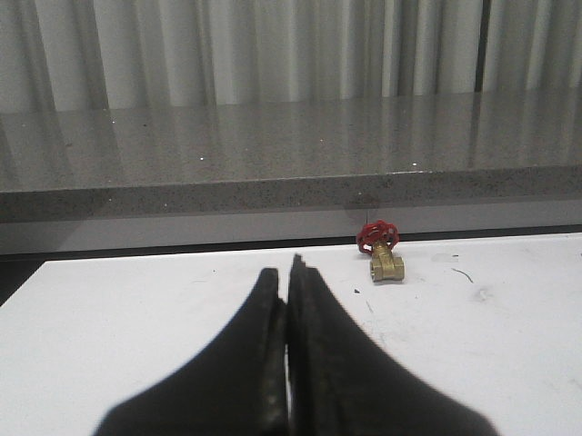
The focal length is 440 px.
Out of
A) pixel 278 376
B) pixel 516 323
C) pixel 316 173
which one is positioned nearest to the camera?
pixel 278 376

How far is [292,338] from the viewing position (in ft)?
0.333

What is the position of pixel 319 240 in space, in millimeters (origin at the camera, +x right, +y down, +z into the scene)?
(37, 57, 598)

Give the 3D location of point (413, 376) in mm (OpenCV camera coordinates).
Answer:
(19, 28, 70)

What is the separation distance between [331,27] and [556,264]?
81.5cm

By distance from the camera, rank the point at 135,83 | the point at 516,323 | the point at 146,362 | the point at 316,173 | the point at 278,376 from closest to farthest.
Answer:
1. the point at 278,376
2. the point at 146,362
3. the point at 516,323
4. the point at 316,173
5. the point at 135,83

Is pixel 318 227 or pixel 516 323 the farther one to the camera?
pixel 318 227

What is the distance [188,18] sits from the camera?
110.6 cm

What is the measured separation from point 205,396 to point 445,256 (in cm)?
52.1

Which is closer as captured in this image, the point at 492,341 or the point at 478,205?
the point at 492,341

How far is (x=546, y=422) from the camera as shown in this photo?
313mm

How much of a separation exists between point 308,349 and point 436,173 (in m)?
0.505

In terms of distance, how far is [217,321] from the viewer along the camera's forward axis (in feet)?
1.450

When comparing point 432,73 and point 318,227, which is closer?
point 318,227

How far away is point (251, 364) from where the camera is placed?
7.2cm

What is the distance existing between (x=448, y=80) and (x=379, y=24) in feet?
0.765

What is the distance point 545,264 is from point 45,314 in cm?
54.7

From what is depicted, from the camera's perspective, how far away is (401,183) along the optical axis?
55.6cm

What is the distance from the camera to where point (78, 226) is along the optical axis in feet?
1.888

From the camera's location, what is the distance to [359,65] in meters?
1.142

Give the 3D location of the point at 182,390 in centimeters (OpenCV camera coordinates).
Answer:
(-1.6, 2.7, 6.4)

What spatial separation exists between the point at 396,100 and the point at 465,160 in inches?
21.23

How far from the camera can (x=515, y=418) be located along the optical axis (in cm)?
31.8
